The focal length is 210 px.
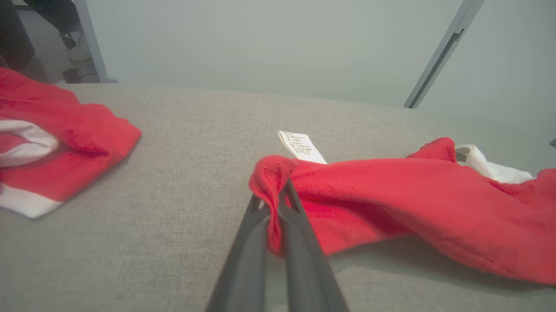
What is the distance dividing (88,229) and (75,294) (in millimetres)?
44

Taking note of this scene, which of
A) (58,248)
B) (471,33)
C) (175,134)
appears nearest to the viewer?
(58,248)

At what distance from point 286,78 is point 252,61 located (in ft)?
0.378

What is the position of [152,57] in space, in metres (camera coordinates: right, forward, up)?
(-0.350, 0.578, 0.305)

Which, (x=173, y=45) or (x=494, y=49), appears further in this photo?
(x=494, y=49)

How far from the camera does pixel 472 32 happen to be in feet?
2.017

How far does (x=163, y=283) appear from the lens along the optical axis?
0.130 meters

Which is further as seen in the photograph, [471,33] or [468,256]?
[471,33]

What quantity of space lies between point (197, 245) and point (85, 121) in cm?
15.8

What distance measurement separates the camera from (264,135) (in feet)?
0.833

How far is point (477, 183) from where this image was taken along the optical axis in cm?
16.2

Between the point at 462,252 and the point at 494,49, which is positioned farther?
the point at 494,49

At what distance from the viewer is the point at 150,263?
5.37 inches

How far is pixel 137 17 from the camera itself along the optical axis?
508mm

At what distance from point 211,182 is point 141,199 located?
5.6 centimetres

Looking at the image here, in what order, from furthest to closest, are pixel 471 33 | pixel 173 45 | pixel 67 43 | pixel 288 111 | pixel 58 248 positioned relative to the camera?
pixel 67 43 → pixel 471 33 → pixel 173 45 → pixel 288 111 → pixel 58 248

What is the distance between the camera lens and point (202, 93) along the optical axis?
323 mm

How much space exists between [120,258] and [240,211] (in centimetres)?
8.5

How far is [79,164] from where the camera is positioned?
0.563ft

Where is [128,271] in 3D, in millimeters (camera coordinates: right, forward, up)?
(-95, 131, -66)

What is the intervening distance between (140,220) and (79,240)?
39 millimetres

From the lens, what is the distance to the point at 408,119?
0.364 m

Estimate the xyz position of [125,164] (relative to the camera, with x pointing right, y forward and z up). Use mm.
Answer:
(-139, 190, 2)
